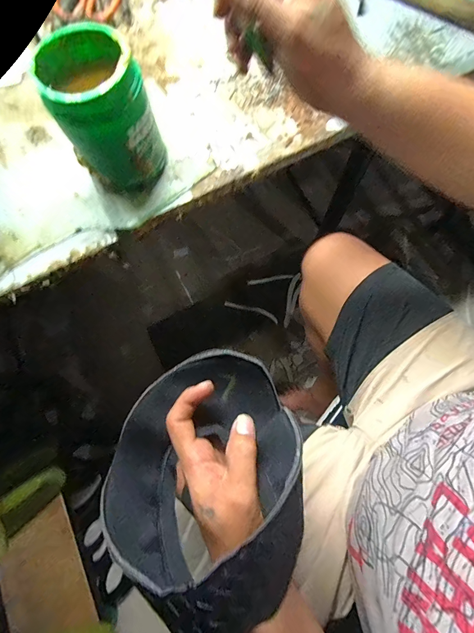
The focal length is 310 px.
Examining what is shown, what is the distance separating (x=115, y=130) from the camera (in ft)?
1.012

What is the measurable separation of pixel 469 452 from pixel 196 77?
21.51 inches

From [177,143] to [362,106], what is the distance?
238 millimetres

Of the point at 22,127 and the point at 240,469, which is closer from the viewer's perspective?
the point at 240,469

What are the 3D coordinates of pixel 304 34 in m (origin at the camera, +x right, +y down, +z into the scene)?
(0.050, -0.207, 0.230)

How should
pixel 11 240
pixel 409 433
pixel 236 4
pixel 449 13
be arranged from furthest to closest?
pixel 449 13
pixel 11 240
pixel 409 433
pixel 236 4

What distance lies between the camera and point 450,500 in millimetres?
255

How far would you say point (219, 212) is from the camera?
1.072m

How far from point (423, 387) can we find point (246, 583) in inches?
12.97

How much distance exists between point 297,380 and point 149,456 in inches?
28.57

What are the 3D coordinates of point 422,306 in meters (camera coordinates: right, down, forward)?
(0.262, -0.014, 0.444)

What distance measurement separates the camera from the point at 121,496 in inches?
10.22

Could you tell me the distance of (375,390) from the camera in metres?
0.447

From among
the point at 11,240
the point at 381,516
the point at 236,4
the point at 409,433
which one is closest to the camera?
the point at 236,4

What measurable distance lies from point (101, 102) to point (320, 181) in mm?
1032

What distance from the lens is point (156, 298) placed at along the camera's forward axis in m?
1.031

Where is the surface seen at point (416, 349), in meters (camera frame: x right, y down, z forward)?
(0.243, 0.045, 0.424)

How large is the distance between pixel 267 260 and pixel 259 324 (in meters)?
0.219

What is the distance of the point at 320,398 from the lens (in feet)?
2.592

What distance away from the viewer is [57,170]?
1.327 ft

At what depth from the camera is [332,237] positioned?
523 millimetres

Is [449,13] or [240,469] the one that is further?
[449,13]

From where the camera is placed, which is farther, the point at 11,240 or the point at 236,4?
the point at 11,240
